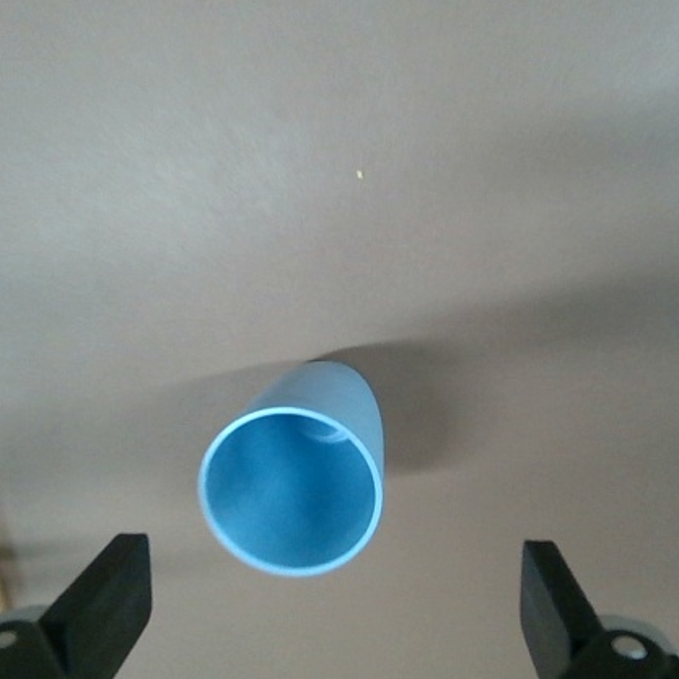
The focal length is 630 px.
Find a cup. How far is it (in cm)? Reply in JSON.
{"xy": [290, 479], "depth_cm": 33.7}
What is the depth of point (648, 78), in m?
0.305
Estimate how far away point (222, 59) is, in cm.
31.8
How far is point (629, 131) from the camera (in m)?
0.313
